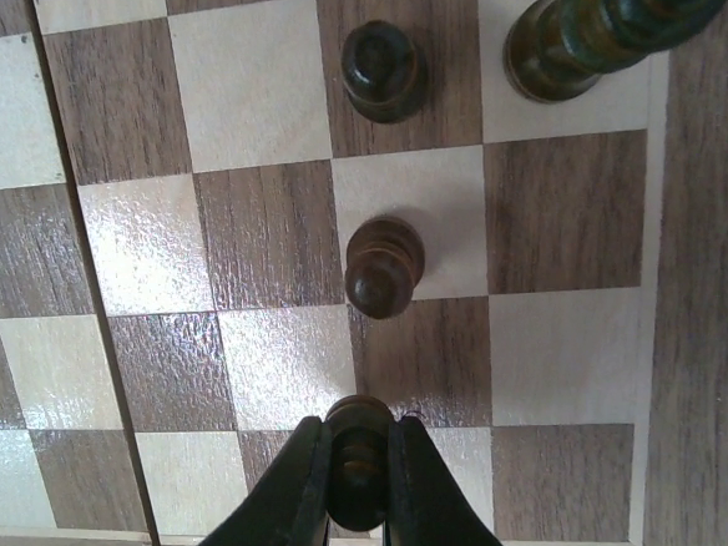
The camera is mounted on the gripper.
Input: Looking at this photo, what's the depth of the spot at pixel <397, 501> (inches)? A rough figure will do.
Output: 3 in from the camera.
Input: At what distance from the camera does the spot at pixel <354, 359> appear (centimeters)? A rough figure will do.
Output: Roughly 11 cm.
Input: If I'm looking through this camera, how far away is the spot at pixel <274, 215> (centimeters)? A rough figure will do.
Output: Depth: 10 cm.
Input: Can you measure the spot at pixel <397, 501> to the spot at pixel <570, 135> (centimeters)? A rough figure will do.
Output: roughly 7 cm
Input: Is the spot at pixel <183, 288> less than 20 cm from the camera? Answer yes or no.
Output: Yes
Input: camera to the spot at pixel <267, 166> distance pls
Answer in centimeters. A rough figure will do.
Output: Somewhere near 10 cm.
